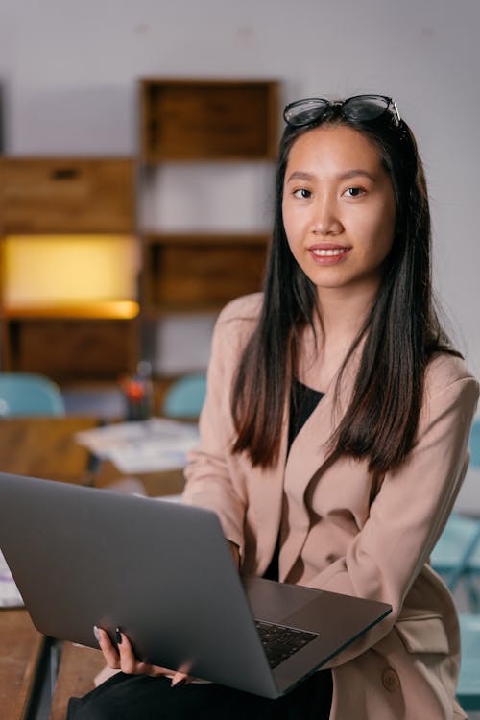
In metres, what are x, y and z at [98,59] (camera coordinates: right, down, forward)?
(-0.73, -1.56, 4.69)

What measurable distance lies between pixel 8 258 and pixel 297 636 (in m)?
4.12

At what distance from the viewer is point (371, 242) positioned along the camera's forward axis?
54.7 inches

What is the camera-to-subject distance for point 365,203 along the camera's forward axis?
138 cm

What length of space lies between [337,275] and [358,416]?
0.23 meters

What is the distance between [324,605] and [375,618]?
0.23 feet

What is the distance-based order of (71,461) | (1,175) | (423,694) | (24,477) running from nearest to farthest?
(24,477) → (423,694) → (71,461) → (1,175)

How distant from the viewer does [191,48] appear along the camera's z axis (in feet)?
15.5

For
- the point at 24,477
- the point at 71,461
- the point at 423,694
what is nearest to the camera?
the point at 24,477

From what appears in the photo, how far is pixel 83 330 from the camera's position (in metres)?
4.75

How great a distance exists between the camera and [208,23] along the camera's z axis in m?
4.71

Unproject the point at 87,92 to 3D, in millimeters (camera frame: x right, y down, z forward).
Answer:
(-791, -1389, 4715)

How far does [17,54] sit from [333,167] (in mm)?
3736

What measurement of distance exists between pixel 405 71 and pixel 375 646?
13.1 feet

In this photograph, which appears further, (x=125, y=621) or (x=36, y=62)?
(x=36, y=62)

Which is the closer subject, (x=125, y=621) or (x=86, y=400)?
(x=125, y=621)

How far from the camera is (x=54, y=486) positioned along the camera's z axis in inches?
41.3

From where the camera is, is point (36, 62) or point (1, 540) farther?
point (36, 62)

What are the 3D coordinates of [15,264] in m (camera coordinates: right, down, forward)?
(-1.23, -0.52, 4.96)

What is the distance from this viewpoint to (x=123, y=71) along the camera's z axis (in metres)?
4.71

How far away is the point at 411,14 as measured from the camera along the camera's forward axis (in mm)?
4750

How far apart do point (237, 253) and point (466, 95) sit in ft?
4.80

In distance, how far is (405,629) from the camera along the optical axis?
138cm
